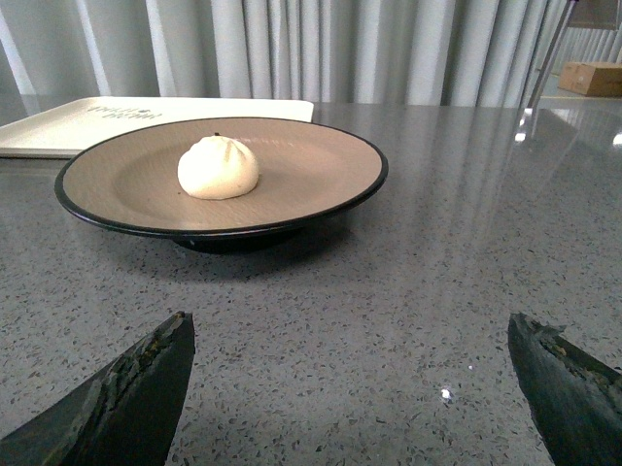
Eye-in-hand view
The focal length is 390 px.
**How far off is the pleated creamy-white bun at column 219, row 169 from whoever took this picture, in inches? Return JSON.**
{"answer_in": 10.4}

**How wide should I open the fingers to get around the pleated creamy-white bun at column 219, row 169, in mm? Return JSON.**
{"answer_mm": 57}

